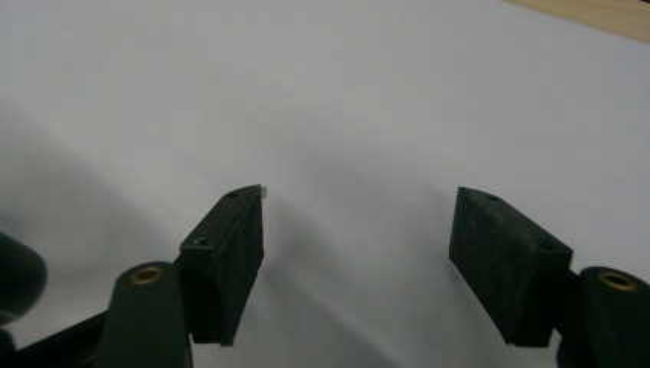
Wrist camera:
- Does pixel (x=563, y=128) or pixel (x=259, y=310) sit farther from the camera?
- Pixel (x=563, y=128) is the more distant one.
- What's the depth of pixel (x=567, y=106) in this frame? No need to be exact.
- The camera is 14 centimetres from pixel (x=567, y=106).
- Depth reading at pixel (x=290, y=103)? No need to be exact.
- Approximately 15 centimetres.
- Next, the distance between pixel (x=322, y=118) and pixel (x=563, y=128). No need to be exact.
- It's about 10 centimetres.
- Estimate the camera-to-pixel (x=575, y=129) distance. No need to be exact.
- Looks like 14 centimetres.
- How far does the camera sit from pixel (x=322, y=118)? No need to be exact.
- Depth: 14 centimetres.
